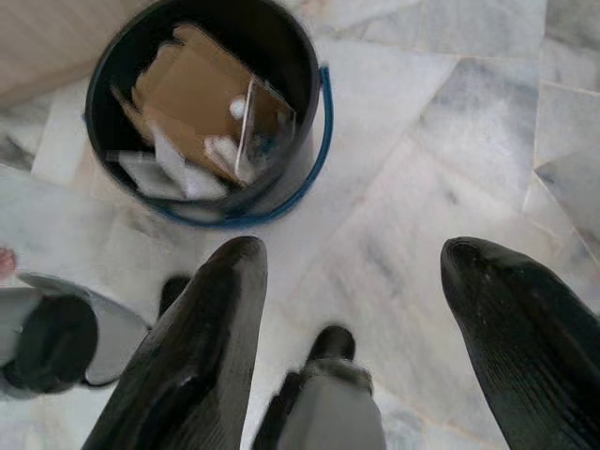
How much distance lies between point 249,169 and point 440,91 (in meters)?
0.39

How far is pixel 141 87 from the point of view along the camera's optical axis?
0.50 meters

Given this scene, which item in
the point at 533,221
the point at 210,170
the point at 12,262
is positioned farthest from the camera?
the point at 12,262

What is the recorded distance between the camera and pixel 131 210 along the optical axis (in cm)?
72.6

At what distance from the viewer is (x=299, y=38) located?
1.452 ft

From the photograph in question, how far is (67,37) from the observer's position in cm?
63.9

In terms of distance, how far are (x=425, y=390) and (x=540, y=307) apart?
632mm

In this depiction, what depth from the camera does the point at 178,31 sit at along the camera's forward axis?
48.7 centimetres

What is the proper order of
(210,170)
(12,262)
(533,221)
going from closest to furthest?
(210,170)
(533,221)
(12,262)

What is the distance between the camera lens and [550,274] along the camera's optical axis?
7.0 cm

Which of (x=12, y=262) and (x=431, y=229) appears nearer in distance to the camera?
(x=431, y=229)

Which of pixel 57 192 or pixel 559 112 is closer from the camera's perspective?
pixel 559 112

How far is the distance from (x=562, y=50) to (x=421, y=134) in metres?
0.29

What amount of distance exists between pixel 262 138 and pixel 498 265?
0.56m

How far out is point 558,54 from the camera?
2.205 ft

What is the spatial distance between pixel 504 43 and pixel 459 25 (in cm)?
8.8

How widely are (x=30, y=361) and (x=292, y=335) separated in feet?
1.41

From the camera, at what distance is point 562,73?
66.7cm

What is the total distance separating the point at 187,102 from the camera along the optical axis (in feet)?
1.79

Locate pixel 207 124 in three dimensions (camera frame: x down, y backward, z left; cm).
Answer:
(-14.7, -58.9, 14.2)

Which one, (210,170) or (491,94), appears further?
(491,94)

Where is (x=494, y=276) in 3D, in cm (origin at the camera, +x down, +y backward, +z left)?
(1.1, -7.3, -3.9)

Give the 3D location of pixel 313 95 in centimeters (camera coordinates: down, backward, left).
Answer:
(-13.8, -42.1, -1.7)
